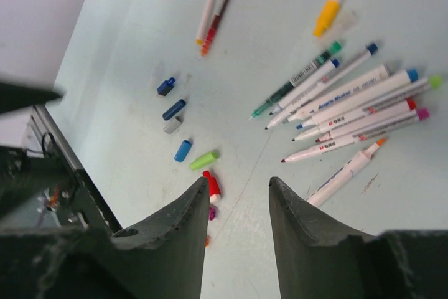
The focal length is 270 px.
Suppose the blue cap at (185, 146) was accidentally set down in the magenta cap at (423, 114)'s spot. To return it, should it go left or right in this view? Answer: left
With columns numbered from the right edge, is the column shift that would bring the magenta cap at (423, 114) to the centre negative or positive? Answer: positive
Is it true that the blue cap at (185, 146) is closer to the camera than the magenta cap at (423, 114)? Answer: no
